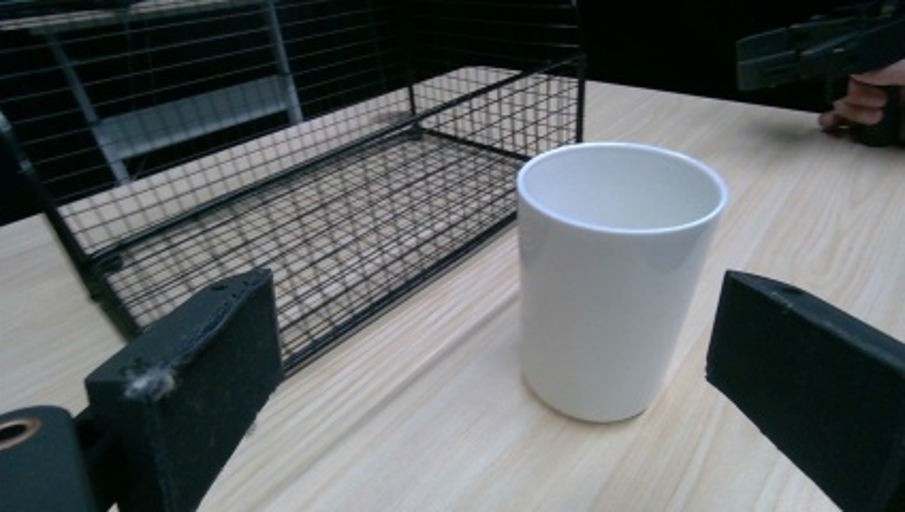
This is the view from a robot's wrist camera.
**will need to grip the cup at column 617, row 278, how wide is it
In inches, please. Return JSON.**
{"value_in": 2.4}

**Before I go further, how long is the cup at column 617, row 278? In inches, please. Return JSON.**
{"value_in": 4.6}

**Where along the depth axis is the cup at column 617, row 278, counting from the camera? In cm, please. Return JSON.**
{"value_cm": 14.9}

